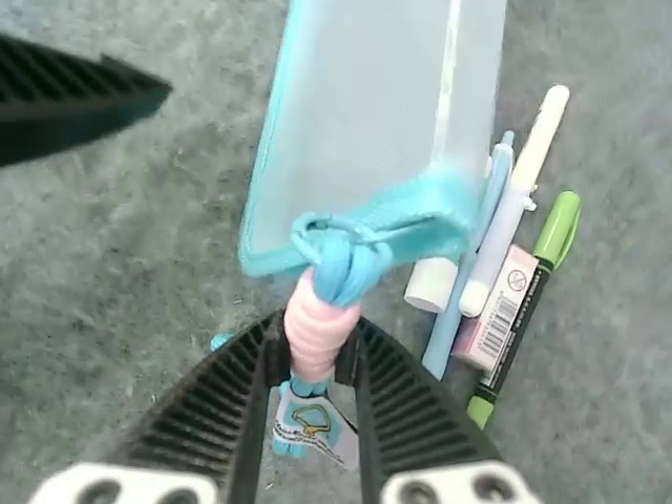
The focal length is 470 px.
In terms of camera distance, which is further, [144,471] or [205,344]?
[205,344]

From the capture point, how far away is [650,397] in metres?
0.24

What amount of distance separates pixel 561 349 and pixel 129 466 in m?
0.21

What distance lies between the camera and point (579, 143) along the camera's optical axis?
26.6 cm

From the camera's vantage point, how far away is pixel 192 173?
0.23 metres

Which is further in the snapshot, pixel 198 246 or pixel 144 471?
pixel 198 246

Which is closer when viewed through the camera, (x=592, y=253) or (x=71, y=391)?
(x=71, y=391)

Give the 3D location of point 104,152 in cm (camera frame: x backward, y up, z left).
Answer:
(-22.3, 4.7, 11.3)

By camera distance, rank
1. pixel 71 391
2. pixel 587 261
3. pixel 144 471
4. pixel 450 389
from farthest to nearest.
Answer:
pixel 587 261 > pixel 450 389 > pixel 71 391 > pixel 144 471

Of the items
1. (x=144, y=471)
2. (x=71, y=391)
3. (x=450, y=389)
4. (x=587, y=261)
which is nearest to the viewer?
(x=144, y=471)

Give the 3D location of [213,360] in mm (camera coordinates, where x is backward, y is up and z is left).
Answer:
(-106, -24, 30)

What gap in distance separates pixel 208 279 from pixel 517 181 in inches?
6.26

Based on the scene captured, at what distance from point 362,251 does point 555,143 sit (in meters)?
0.20

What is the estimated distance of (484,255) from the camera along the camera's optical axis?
0.741 feet

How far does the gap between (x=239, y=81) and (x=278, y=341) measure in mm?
169

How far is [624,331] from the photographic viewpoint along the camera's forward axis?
0.803 feet

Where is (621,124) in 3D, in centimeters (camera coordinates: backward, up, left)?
(-27.4, 7.4, -15.9)

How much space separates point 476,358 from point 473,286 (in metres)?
0.03

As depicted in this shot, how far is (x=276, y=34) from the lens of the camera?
252mm

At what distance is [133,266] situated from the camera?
0.21m

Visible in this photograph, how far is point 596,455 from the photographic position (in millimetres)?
228

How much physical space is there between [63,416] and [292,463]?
0.319 ft

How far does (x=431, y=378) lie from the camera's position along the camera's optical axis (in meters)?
0.10
